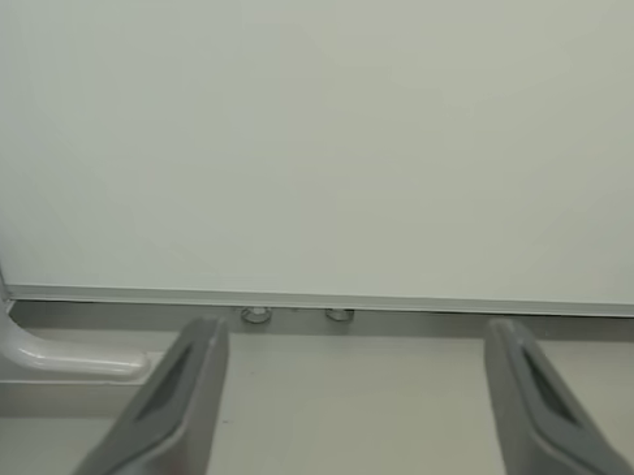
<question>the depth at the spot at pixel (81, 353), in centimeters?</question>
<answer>61.6cm.</answer>
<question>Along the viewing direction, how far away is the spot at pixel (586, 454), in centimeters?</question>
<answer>7.3cm.</answer>
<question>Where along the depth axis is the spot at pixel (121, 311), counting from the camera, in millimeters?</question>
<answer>811mm.</answer>
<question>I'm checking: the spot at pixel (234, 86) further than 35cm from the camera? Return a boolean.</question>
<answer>True</answer>
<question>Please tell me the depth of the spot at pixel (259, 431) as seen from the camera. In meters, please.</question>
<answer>0.668m.</answer>
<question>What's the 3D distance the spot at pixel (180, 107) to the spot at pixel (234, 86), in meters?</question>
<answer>0.056m.</answer>
